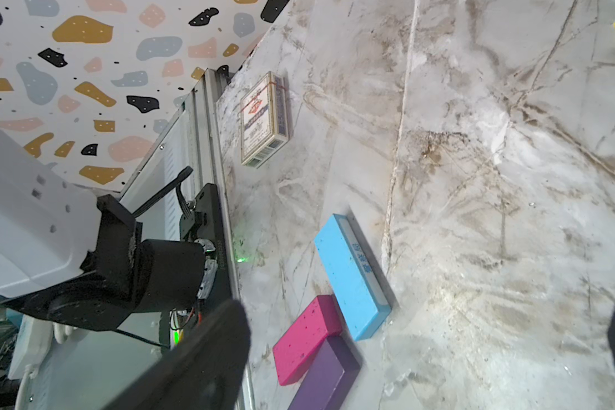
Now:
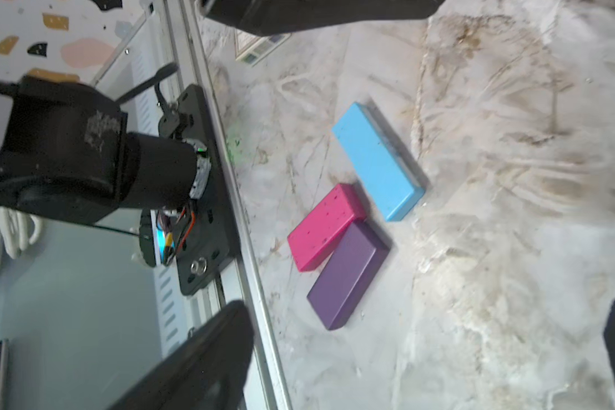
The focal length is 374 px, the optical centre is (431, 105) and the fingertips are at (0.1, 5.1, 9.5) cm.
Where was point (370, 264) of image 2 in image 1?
[340, 384]
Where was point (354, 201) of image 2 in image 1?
[330, 315]
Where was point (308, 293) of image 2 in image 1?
out of view
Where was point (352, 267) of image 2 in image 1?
[324, 386]
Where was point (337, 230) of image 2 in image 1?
[312, 346]
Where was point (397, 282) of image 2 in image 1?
[365, 404]
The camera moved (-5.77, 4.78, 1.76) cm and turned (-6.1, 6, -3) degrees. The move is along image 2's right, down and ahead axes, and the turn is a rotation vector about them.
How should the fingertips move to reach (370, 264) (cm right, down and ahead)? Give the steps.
In image 1: (340, 384)
Lens distortion: small
Corrected for the turn = (340, 384) rotated by (6.1, -6, 3) degrees = (292, 328)
Parallax in x = 292 - 370 = -78 px
Pixels from centre = 292 - 431 = -139 px
Depth = (focal length * move right - pixels from centre * move ahead) / parallax = (374 * (-5.77) - (-139) * 1.76) / (-78) = (-2157.98 - (-244.64)) / (-78) = -1913.34 / (-78) = 24.5 cm
Right of the camera ~ -4.0 cm
Down from the camera ~ 9.8 cm
Offset = (right, down, depth) - fingertips = (-4.0, 9.8, 24.5) - (0.1, 5.1, 9.5) = (-4.1, 4.7, 15.0) cm
Is that point where the fingertips would close? no
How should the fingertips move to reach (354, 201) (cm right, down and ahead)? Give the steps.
In image 1: (330, 315)
Lens distortion: small
Corrected for the turn = (330, 315) rotated by (6.1, -6, 3) degrees = (283, 265)
Parallax in x = 283 - 354 = -71 px
Pixels from centre = 283 - 431 = -148 px
Depth = (focal length * move right - pixels from centre * move ahead) / parallax = (374 * (-5.77) - (-148) * 1.76) / (-71) = (-2157.98 - (-260.48)) / (-71) = -1897.5 / (-71) = 26.7 cm
Right of the camera ~ -5.5 cm
Down from the camera ~ 6.4 cm
Offset = (right, down, depth) - fingertips = (-5.5, 6.4, 26.7) - (0.1, 5.1, 9.5) = (-5.6, 1.3, 17.2) cm
Is that point where the fingertips would close? no
